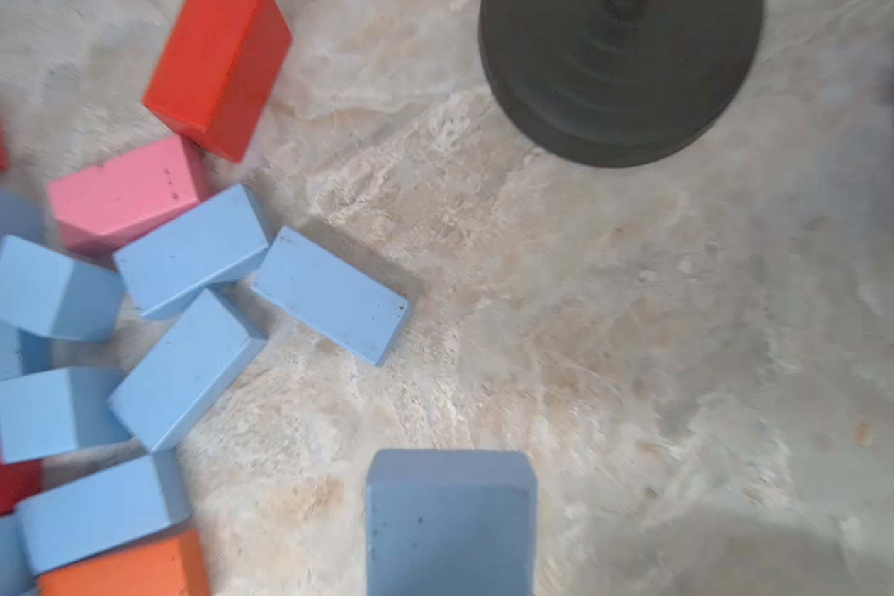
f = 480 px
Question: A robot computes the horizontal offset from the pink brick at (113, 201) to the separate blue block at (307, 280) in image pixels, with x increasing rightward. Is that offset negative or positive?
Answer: positive

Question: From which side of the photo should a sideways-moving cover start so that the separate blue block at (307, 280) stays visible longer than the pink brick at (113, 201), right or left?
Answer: left

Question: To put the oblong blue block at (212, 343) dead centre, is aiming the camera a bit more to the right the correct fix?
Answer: no

